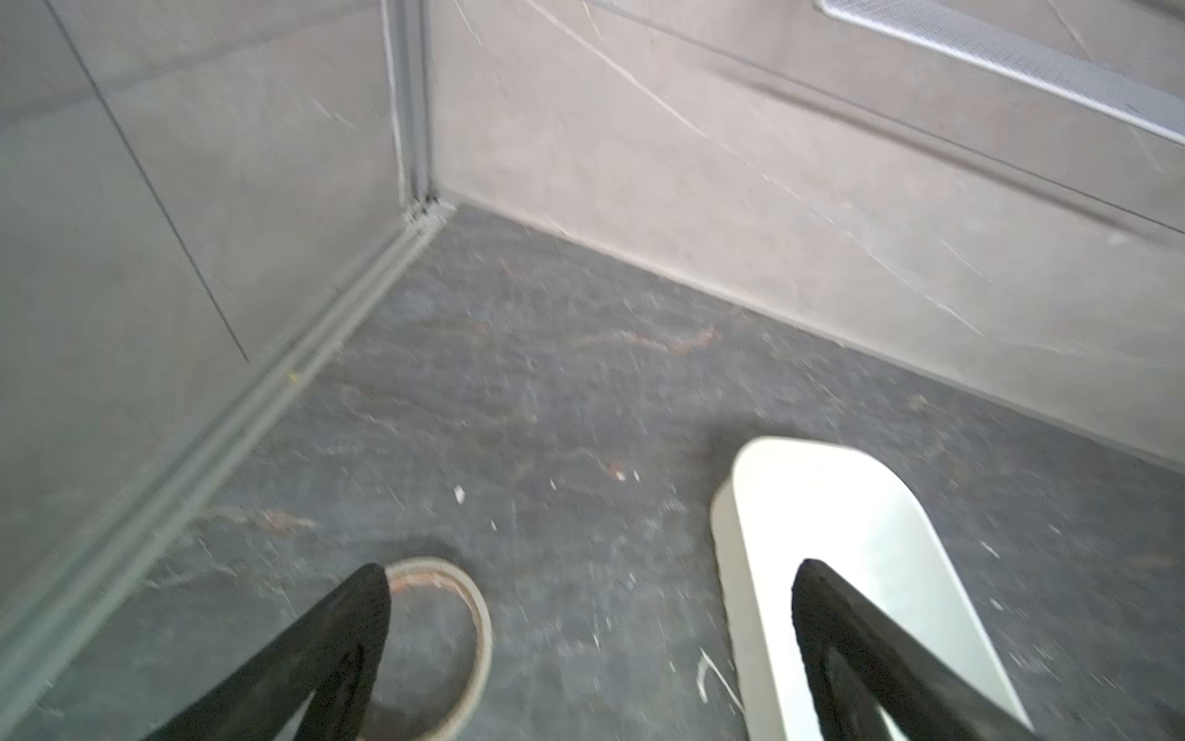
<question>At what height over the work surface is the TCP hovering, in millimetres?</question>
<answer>212</answer>
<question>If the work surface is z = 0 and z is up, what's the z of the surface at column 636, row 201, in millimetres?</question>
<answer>72</answer>
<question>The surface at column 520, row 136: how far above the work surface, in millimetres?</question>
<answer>94</answer>
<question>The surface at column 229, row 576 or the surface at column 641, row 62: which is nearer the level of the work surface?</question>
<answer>surface at column 229, row 576</answer>
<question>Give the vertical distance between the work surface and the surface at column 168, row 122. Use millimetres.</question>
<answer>151</answer>
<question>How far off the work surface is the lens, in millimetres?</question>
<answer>315</answer>
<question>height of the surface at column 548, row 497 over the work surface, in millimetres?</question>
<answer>0</answer>
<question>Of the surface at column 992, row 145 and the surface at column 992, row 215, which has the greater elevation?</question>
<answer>surface at column 992, row 145</answer>
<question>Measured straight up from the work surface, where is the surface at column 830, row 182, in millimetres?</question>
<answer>156</answer>
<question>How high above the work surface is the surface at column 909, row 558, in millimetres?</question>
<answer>42</answer>
